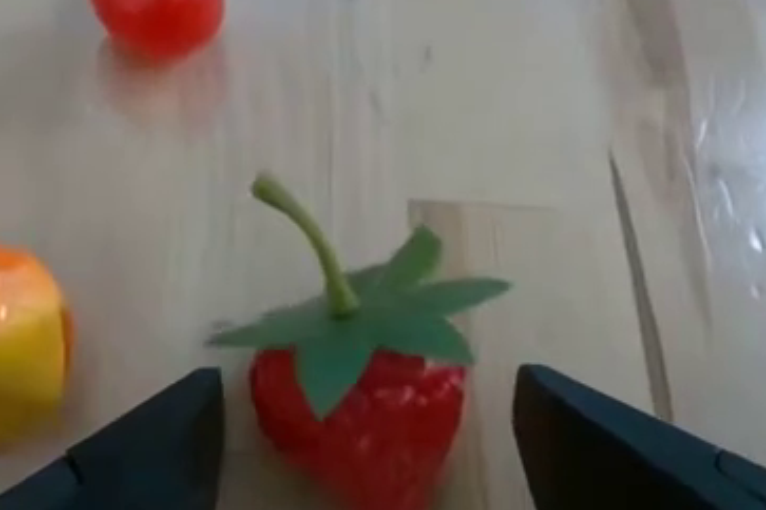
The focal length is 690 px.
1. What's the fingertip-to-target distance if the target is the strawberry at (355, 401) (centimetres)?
The strawberry at (355, 401) sits 2.1 cm from the gripper's fingertips.
